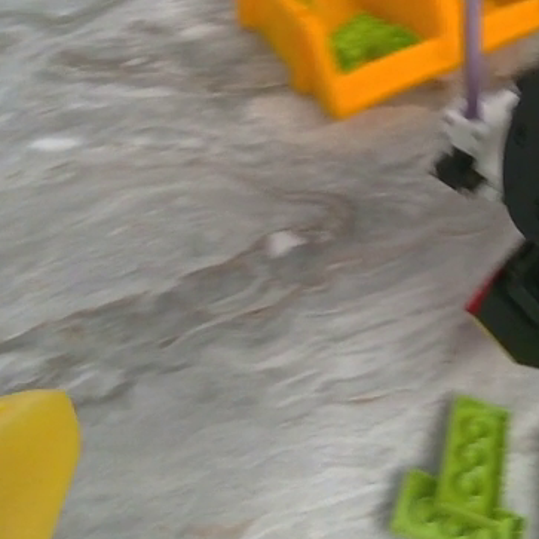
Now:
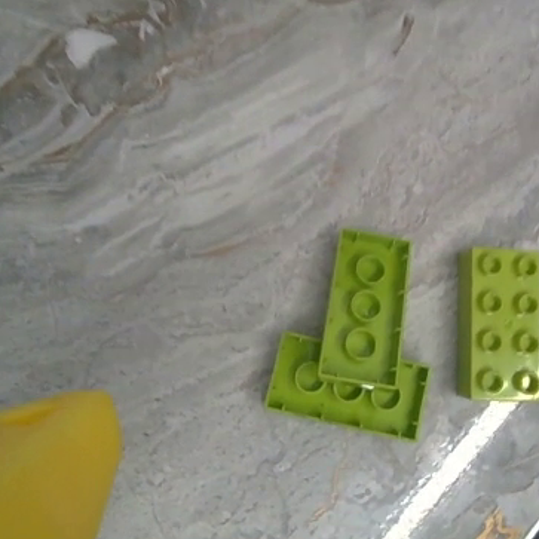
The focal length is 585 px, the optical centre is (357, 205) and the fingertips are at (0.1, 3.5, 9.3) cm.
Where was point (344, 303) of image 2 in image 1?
[456, 452]
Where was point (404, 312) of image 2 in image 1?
[503, 469]
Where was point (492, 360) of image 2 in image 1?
out of view
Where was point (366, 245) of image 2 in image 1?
[474, 410]
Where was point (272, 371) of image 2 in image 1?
[394, 504]
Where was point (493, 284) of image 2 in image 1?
out of view
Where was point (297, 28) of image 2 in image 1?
[429, 248]
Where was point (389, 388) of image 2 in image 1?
[493, 525]
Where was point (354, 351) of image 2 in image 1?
[464, 490]
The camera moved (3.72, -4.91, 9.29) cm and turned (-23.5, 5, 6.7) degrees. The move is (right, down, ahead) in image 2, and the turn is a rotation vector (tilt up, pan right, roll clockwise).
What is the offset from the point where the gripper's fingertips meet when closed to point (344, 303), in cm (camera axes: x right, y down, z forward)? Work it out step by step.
Same point in image 1: (456, 452)
Lens distortion: small
Corrected for the turn = (456, 452) rotated by (23.5, -5, -6.7) degrees = (410, 189)
Parallax in y = 189 - 303 = -114 px
Pixels from centre = 189 - 205 = -16 px
Depth = (focal length × move down - pixels from centre × move ahead) / parallax = (585 × (-4.91) - (-16) × 9.29) / (-114) = (-2872.35 - (-148.64)) / (-114) = -2723.71 / (-114) = 23.9 cm
Right of the camera = (x - centre x) × depth / focal length = (344 - 357) × 23.9 / 585 = -0.5 cm
Down from the camera = (y - centre y) × depth / focal length = (303 - 205) × 23.9 / 585 = 4.0 cm
From the fingertips = (right, down, depth) - fingertips = (-0.5, 4.0, 23.9) - (0.1, 3.5, 9.3) = (-0.6, 0.5, 14.6) cm
Between the fingers? no
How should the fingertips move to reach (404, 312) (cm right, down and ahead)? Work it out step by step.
Same point in image 1: (503, 469)
Lens distortion: small
Corrected for the turn = (503, 469) rotated by (23.5, -5, -6.7) degrees = (453, 198)
Parallax in y = 198 - 312 = -114 px
Pixels from centre = 198 - 205 = -7 px
Depth = (focal length × move down - pixels from centre × move ahead) / parallax = (585 × (-4.91) - (-7) × 9.29) / (-114) = (-2872.35 - (-65.03)) / (-114) = -2807.32 / (-114) = 24.6 cm
Right of the camera = (x - centre x) × depth / focal length = (404 - 357) × 24.6 / 585 = 2.0 cm
Down from the camera = (y - centre y) × depth / focal length = (312 - 205) × 24.6 / 585 = 4.5 cm
From the fingertips = (right, down, depth) - fingertips = (2.0, 4.5, 24.6) - (0.1, 3.5, 9.3) = (1.9, 1.0, 15.3) cm
Between the fingers? no
